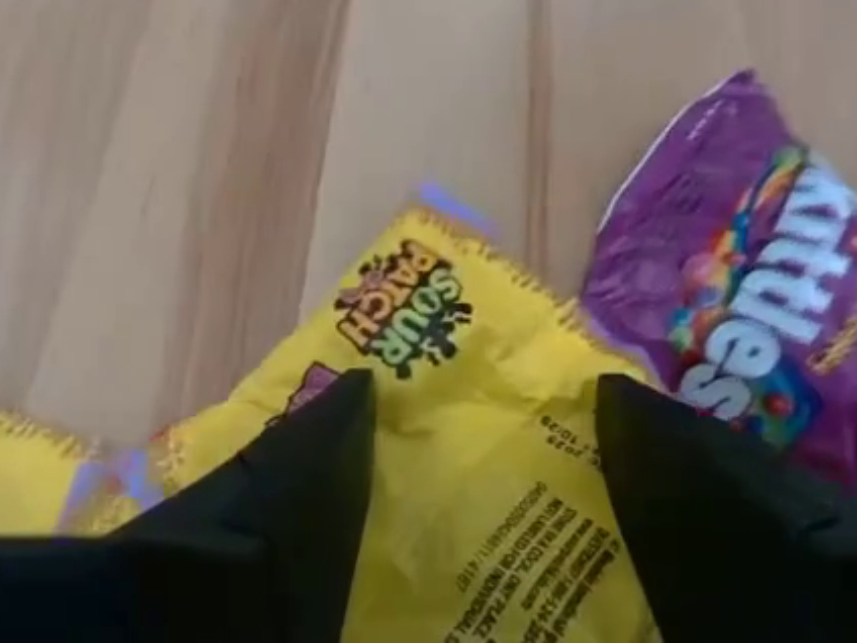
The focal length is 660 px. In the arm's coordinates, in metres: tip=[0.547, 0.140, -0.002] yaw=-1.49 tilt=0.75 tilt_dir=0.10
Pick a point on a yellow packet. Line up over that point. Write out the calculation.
Yellow packet: at (463, 419)
Where the gripper would land: (491, 393)
Offset right in the image: about -0.004 m
Offset up in the image: about -0.006 m
Image right, in the arm's axes = (cos(yaw), sin(yaw)) = (cos(-1.49), sin(-1.49)) = (0.081, -0.997)
Image up, in the arm's axes = (-sin(yaw), cos(yaw)) = (0.997, 0.081)
Move = offset right * image right + offset up * image up = -0.004 * (0.081, -0.997) + (-0.006) * (0.997, 0.081) = (-0.006, 0.004) m
New position = tip + move = (0.547, 0.140) + (-0.006, 0.004) = (0.541, 0.144) m
Length of the move = sqrt((-0.006)^2 + 0.004^2) = 0.007 m
Lined up before moving (within 0.02 m)? 0.007 < 0.02, so yes
